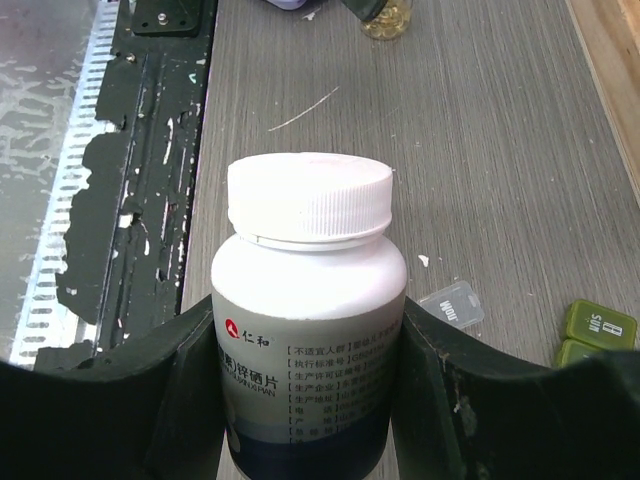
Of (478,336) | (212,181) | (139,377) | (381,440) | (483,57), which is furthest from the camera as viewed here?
(483,57)

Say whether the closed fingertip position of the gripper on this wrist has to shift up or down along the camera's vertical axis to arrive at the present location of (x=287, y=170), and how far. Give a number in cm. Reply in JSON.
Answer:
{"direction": "up", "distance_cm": 3.5}

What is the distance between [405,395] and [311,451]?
0.029 meters

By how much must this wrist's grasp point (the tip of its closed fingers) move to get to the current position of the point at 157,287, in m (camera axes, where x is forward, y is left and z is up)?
(0.164, 0.124, -0.017)

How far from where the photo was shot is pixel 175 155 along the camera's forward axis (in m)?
0.355

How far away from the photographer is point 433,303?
0.269 metres

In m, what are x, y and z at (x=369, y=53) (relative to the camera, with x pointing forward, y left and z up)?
(0.381, -0.053, 0.186)

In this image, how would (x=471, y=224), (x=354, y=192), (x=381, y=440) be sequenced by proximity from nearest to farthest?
(x=354, y=192) → (x=381, y=440) → (x=471, y=224)

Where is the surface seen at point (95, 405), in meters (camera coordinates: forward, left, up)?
(0.053, 0.030, -0.022)

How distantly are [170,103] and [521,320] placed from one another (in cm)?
35.9

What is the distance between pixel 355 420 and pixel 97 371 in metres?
0.065

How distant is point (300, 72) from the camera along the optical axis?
0.379 m

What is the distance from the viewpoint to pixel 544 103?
0.349 metres

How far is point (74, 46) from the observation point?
1.330ft

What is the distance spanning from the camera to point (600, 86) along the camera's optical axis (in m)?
0.347

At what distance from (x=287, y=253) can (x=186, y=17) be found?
1.348ft

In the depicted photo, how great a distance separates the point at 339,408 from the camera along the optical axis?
3.91 inches

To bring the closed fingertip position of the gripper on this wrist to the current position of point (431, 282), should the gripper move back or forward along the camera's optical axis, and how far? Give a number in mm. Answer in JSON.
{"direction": "forward", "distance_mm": 152}

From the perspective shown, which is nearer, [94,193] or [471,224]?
[471,224]

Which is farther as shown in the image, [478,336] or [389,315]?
[478,336]

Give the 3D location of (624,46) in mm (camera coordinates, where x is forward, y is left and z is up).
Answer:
(316, -251, 161)

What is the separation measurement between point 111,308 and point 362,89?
0.290 meters

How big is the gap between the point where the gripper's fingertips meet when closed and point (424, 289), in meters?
0.174

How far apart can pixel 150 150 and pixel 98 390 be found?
344mm

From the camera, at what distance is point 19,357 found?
299mm

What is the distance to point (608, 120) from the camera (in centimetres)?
33.7
